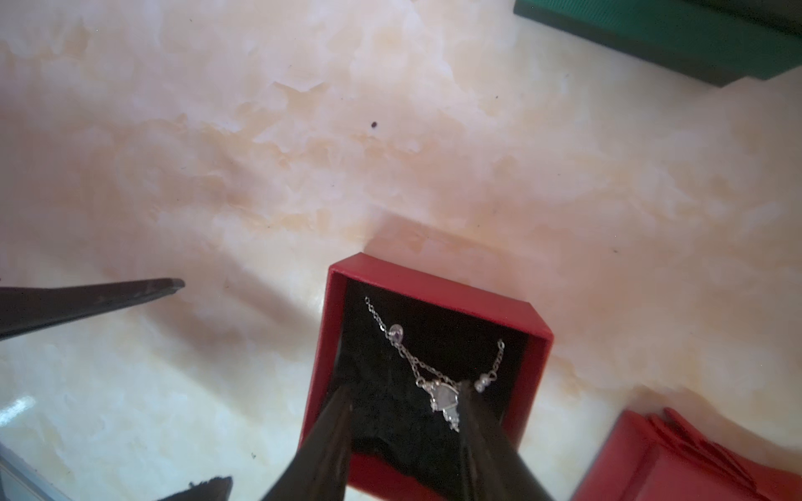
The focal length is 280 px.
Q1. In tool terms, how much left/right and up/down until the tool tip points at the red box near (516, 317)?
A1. 4.2 cm right and 1.7 cm up to line up with the red box near (516, 317).

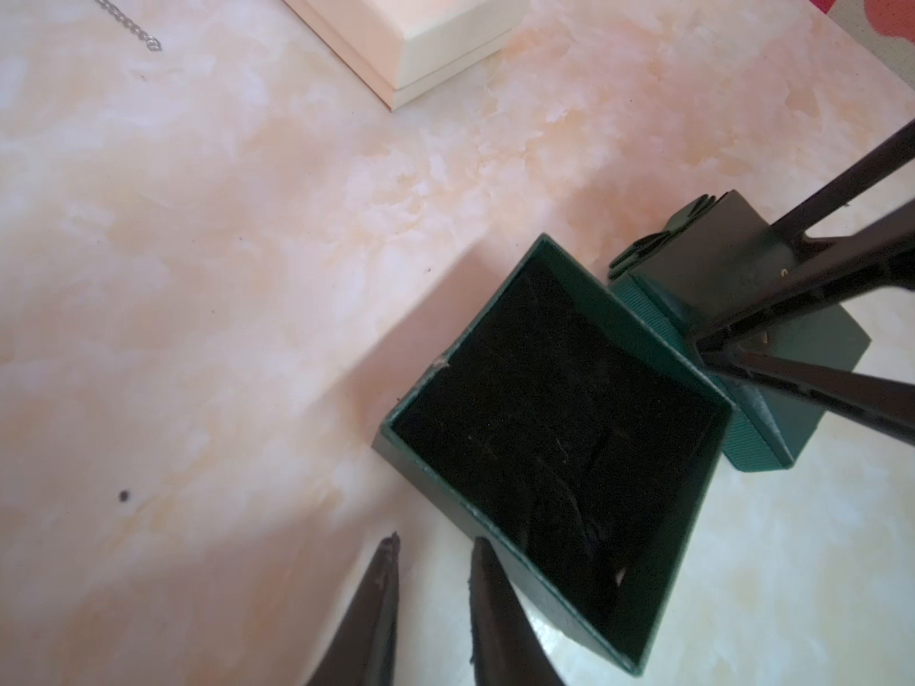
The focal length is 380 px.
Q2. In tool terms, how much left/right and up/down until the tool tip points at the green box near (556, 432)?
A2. 3.8 cm right and 0.6 cm up to line up with the green box near (556, 432).

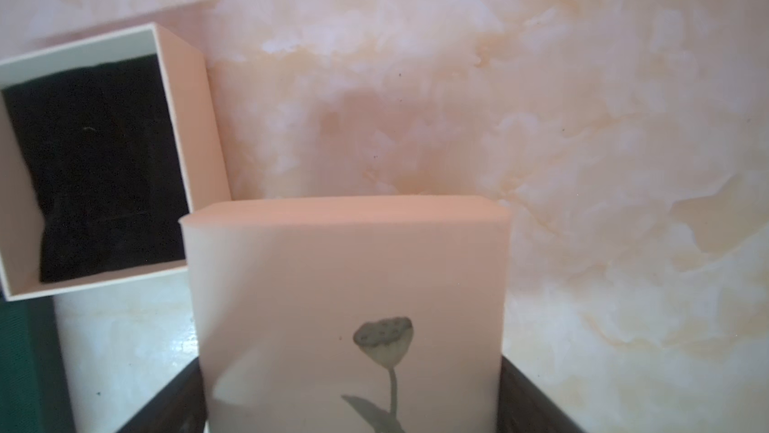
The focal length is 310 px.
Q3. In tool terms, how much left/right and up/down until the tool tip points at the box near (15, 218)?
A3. 14.2 cm left and 2.3 cm up to line up with the box near (15, 218).

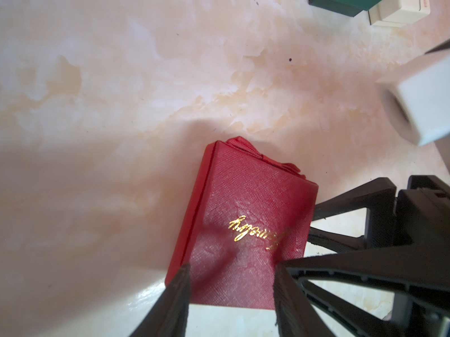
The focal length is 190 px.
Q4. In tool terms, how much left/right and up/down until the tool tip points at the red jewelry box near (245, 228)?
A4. 0.7 cm right and 0.9 cm up to line up with the red jewelry box.

